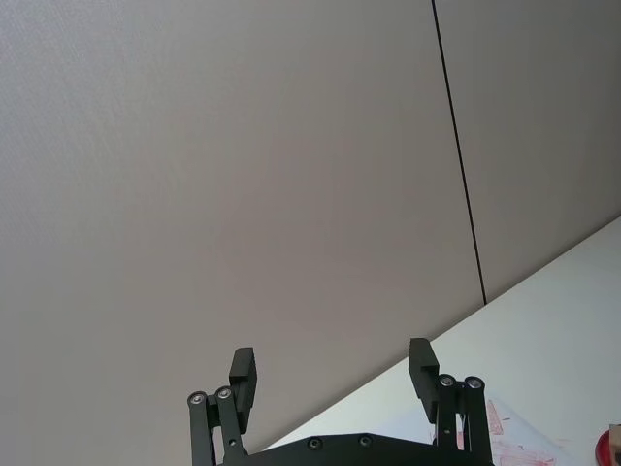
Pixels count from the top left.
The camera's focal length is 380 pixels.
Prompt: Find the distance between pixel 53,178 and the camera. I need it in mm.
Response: 281 mm

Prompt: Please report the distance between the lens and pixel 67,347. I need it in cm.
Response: 29.8 cm

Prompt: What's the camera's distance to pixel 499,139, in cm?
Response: 49.1 cm

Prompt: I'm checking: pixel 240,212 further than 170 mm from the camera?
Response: yes

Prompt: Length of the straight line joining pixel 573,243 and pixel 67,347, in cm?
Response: 67.9 cm

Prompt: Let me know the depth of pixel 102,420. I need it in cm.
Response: 31.5 cm

